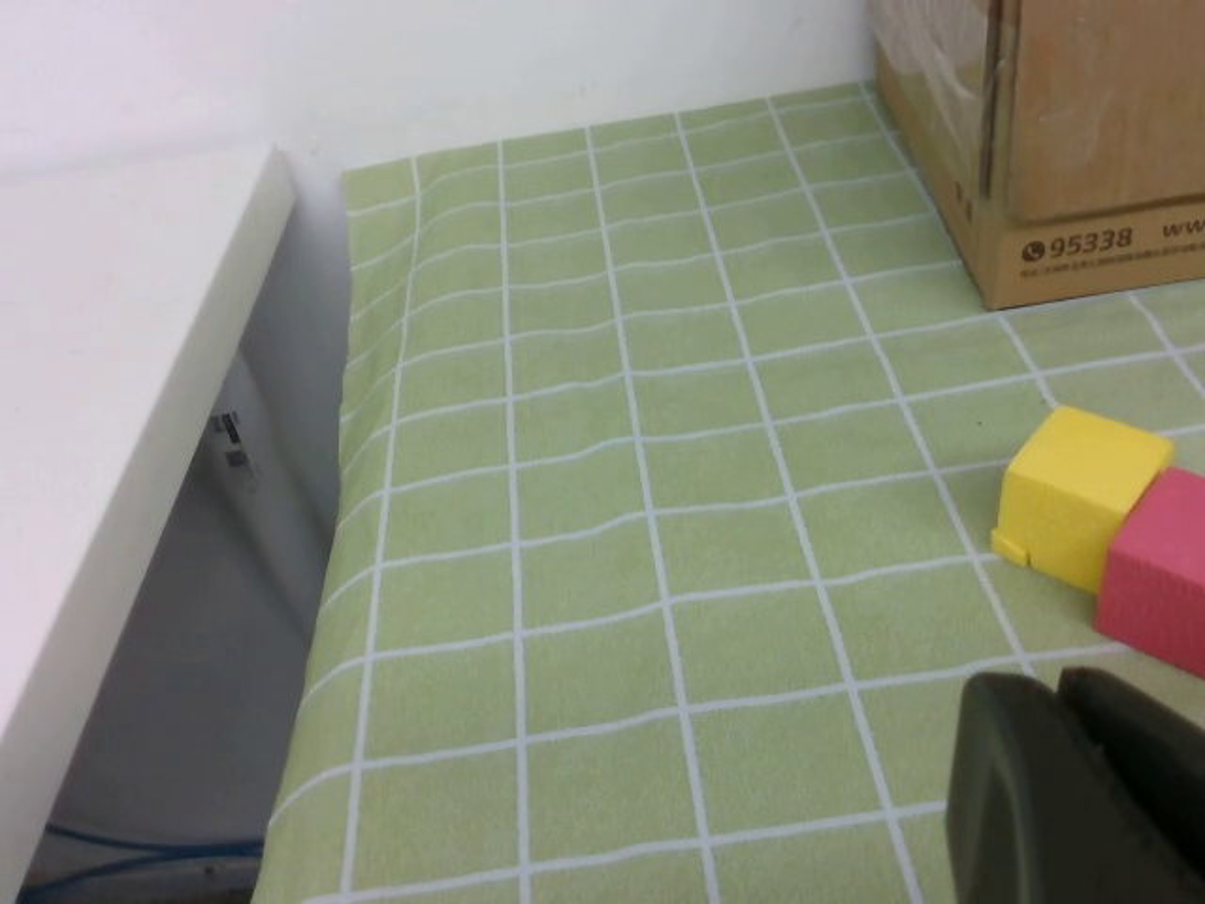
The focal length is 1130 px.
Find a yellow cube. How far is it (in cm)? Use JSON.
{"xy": [1085, 469], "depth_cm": 32.5}
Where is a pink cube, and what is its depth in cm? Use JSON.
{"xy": [1153, 588], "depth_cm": 30.1}
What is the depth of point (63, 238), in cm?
57.7
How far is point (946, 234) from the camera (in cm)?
49.0
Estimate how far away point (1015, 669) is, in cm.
32.1
